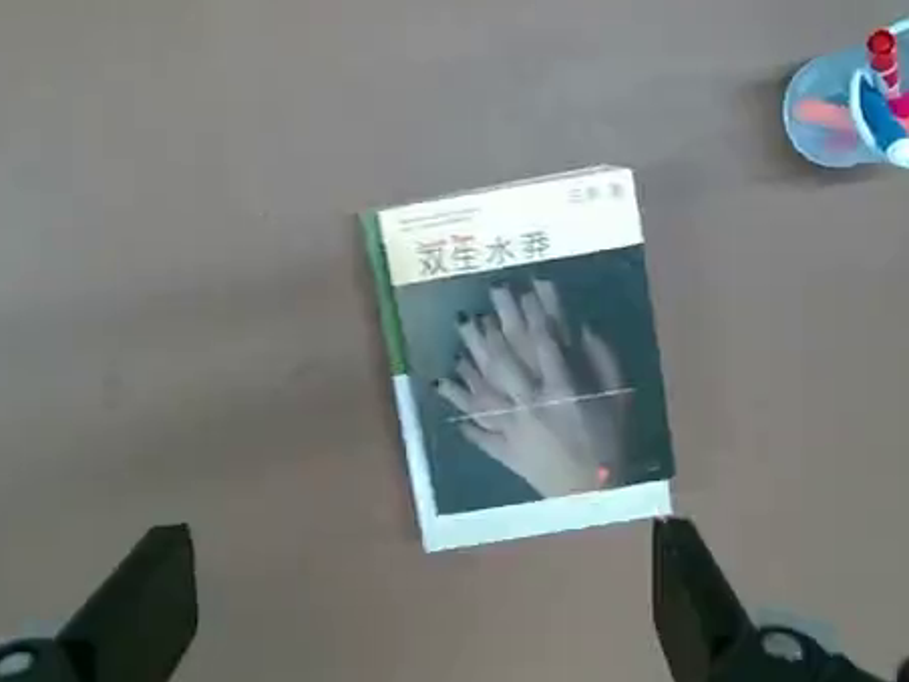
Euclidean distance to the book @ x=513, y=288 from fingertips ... 0.357 meters
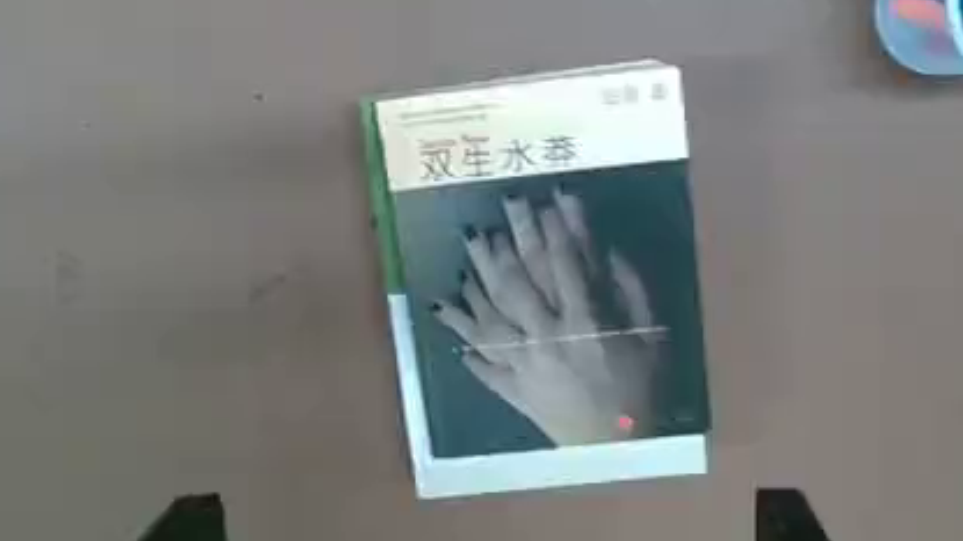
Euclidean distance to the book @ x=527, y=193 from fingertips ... 0.343 meters
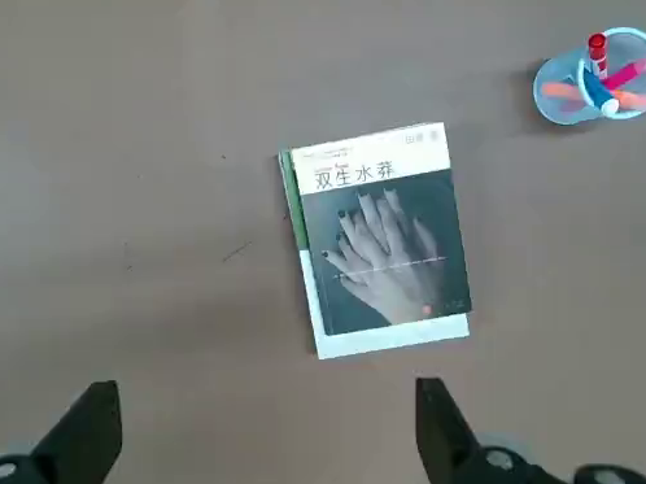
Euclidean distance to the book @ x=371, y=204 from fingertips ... 0.402 meters
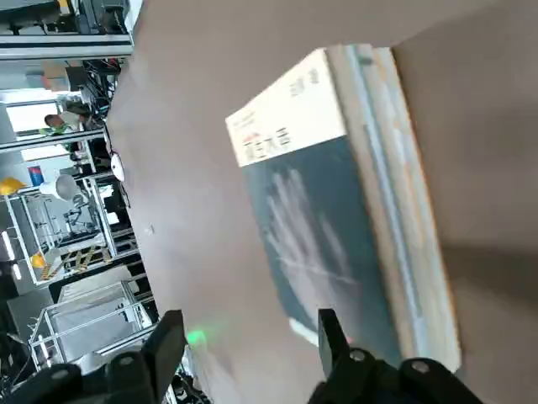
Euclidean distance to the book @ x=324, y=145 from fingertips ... 0.110 meters
